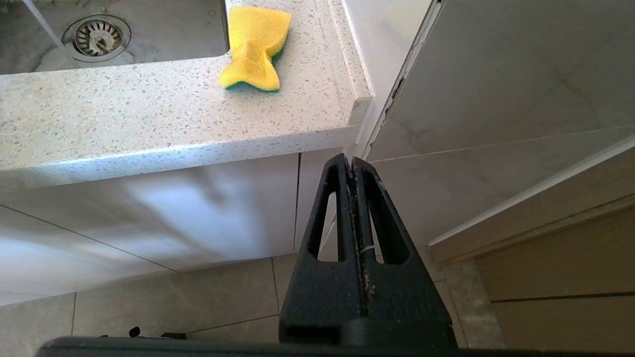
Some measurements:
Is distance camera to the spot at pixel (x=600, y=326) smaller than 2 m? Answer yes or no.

Yes.

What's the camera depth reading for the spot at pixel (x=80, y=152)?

0.285 m or so.

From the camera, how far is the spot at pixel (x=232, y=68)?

Roughly 0.298 m.

